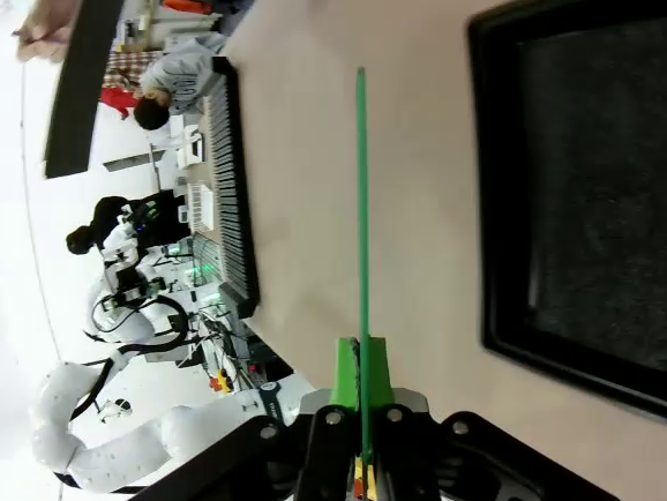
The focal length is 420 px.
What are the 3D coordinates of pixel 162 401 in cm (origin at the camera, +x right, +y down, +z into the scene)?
(-214.9, 187.3, 464.8)

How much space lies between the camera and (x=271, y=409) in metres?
0.898

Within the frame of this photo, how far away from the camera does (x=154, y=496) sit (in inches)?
3.42

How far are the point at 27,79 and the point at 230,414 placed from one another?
16.641 feet

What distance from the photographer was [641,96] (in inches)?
5.40

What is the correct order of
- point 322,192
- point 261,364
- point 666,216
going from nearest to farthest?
1. point 666,216
2. point 322,192
3. point 261,364

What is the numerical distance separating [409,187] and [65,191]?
5.176 m

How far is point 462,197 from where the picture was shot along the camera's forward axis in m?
0.265

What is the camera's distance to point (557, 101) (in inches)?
7.08

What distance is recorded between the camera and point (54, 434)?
0.722 m

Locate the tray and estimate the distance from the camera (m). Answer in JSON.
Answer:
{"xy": [600, 184], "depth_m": 0.166}

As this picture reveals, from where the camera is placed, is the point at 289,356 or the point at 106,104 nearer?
the point at 289,356

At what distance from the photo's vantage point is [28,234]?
13.326ft

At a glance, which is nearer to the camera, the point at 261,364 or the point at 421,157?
the point at 421,157

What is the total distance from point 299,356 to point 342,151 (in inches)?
13.58

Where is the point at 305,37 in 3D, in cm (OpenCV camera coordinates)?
(-3.4, -24.4, 43.2)

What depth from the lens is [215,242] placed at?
2.029m

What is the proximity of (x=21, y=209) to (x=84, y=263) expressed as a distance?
1081 mm
